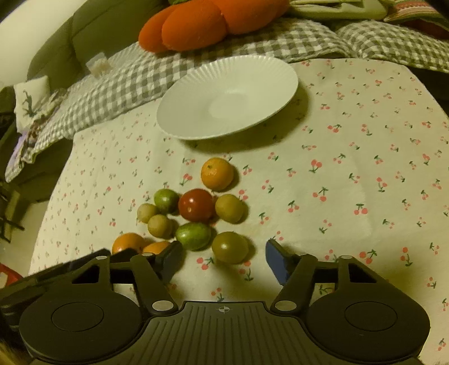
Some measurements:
> Using the white plate near x=225, y=97 as the baseline, is the red tomato near x=195, y=205 closer to the camera or farther from it? Answer in JSON.
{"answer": "closer"}
> Given a 49 mm finger opening, is the red tomato near x=195, y=205 too wide? Answer in JSON.
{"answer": false}
> In the image, is the red tomato near x=195, y=205 up or down from the white plate near x=225, y=97? Answer in JSON.
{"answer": "down"}
